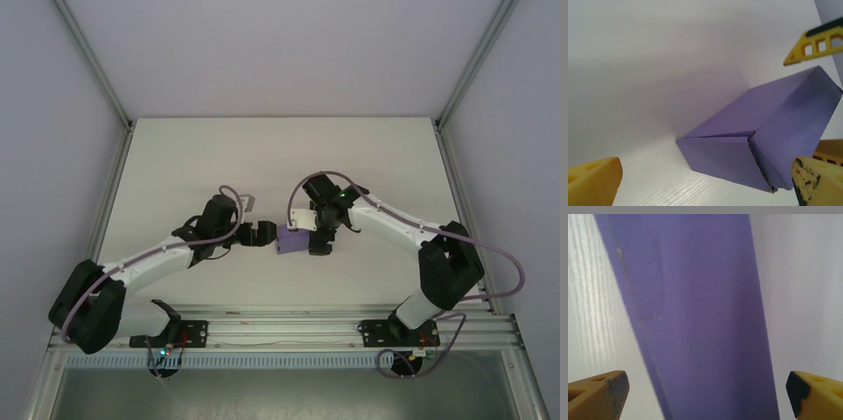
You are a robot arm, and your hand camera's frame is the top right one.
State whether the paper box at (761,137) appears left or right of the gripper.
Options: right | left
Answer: right
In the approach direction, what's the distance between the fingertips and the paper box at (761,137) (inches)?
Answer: 0.6 in
